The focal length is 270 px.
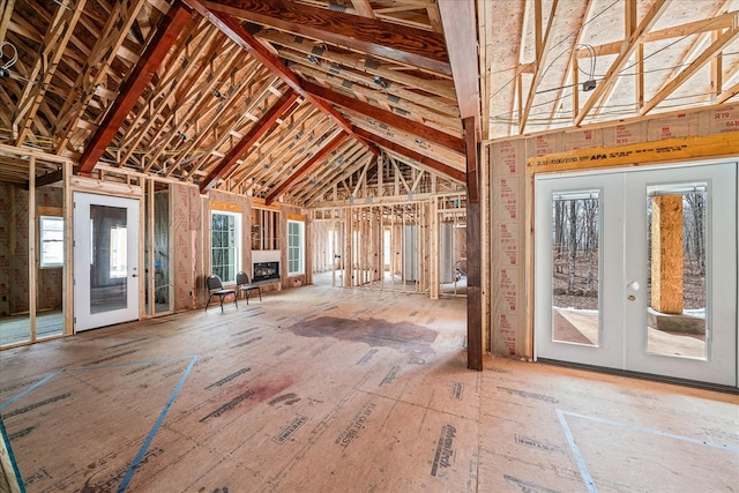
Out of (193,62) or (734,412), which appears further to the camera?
(193,62)

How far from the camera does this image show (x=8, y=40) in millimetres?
3553

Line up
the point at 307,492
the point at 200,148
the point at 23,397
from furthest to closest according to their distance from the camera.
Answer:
the point at 200,148, the point at 23,397, the point at 307,492

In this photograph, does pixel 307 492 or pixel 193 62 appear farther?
pixel 193 62

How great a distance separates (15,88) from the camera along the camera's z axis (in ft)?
12.3

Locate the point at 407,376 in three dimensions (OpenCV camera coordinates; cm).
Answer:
(43, 150, 306)

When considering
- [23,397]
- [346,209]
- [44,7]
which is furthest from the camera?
[346,209]

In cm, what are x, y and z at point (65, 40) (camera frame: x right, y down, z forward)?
(-370, -250, 325)

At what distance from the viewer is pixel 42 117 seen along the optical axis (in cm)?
434

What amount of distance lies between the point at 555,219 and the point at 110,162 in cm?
763

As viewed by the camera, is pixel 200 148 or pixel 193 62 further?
pixel 200 148

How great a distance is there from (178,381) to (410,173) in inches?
315

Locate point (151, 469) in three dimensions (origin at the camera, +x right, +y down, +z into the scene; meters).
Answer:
(-1.48, 1.52, 1.82)

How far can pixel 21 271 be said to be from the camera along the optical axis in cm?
598

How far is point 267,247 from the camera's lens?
8672 mm

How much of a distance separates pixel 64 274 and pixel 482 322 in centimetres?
669

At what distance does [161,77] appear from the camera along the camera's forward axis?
4.32 metres

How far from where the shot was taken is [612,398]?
2.61 m

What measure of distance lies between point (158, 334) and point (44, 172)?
4642mm

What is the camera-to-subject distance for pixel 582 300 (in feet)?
11.2

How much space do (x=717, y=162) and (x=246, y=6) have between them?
17.4ft

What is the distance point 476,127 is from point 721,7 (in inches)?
74.2

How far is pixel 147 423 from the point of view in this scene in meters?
2.29
